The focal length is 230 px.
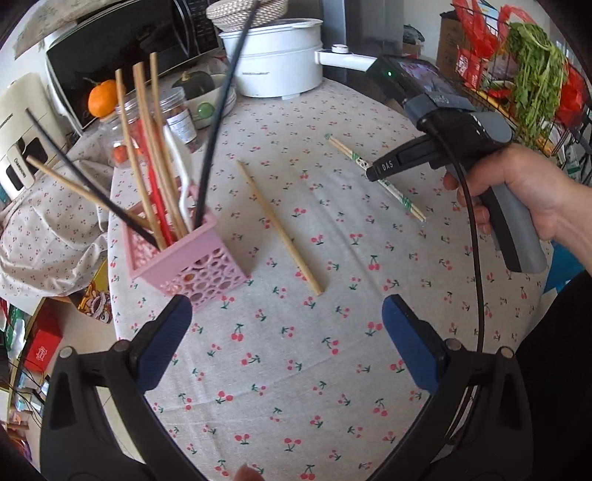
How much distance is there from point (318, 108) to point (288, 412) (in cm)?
48.3

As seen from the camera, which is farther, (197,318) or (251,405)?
(197,318)

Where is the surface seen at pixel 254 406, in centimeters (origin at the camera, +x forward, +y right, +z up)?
(15.4, -2.7, -15.0)

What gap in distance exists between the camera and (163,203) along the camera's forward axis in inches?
6.83

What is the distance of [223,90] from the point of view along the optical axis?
9.8 cm

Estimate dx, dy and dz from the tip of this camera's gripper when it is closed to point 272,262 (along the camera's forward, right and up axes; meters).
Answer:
(0.105, -0.014, 0.004)

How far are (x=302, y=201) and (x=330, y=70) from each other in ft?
1.698

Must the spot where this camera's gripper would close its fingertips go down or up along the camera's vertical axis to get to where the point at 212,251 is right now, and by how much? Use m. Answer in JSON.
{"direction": "up", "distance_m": 0.021}

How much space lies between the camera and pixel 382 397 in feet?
0.474

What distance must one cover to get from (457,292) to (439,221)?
0.092 metres

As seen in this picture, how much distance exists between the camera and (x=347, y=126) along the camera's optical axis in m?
0.363

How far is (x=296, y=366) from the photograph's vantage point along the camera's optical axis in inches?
6.81

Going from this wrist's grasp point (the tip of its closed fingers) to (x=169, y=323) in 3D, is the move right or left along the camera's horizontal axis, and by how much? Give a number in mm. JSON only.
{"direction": "left", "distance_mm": 50}

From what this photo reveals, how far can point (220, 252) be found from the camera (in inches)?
6.81

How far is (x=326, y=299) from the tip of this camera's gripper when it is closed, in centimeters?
8.9

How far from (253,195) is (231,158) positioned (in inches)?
3.79

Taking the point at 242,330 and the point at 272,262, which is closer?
the point at 242,330

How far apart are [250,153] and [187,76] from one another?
0.792 feet

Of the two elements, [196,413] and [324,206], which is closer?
[196,413]

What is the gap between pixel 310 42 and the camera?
342 mm

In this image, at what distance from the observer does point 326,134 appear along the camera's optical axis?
13.90 inches

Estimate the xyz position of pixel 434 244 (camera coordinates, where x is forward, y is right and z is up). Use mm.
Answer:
(218, 167, -13)

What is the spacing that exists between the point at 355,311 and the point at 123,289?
0.901 feet

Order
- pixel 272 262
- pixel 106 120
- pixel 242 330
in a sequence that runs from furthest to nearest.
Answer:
pixel 106 120
pixel 272 262
pixel 242 330

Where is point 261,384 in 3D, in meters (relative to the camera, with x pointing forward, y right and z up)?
(0.166, -0.021, -0.133)

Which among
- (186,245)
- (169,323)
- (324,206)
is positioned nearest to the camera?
(169,323)

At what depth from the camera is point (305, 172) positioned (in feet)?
1.001
